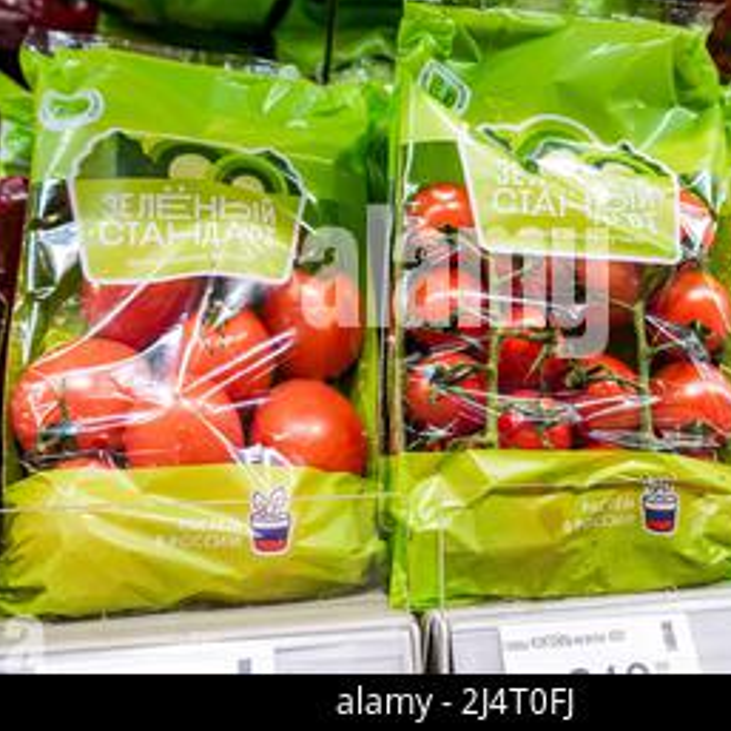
How far from the camera would you say the spot at (15, 302) is? Give it in centimetres.
=> 77.7 cm
depth check: the price tag @ (172, 661) vs the spot at (106, 220), which is farther
=> The spot at (106, 220)
How far away from the viewer does the transparent plastic wrap @ (567, 302) sit? Give it in centimetres.
=> 77.5 cm
In three-dimensional space, how far apart are the red tomato @ (78, 399) and the price tag @ (172, 661)? Give it in centimetres.
=> 15.1 cm
Distance between the spot at (15, 302) and the transparent plastic wrap @ (567, 302) please
Give it in centimetres.
=> 25.7 cm
Would you say the red tomato @ (78, 399) sits under 93 cm away from the camera? Reply YES or NO.
=> YES
What depth does the camera see the spot at (228, 436) at? Give it in centimetres.
=> 74.0 cm
What is the true 3D distance from the spot at (430, 339) to the spot at (106, 220)? Give it in centimetres.
=> 16.4 cm
